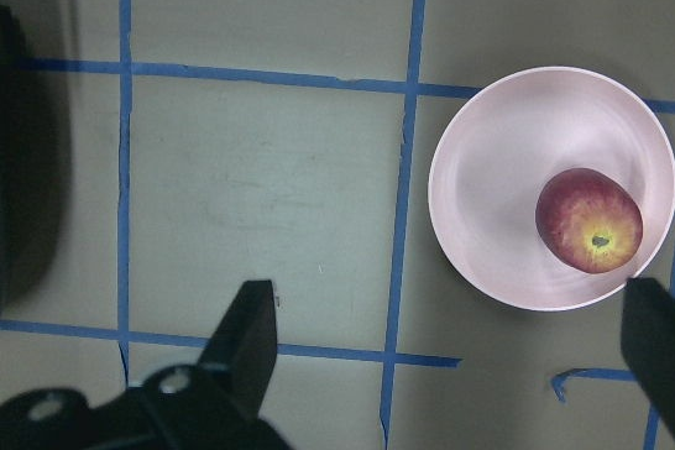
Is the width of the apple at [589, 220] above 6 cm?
Yes.
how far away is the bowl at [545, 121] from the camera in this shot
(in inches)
~17.0 in.
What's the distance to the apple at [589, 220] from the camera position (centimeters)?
~37.8 cm.
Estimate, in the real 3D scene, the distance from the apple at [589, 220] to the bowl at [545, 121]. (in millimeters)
~87 mm.
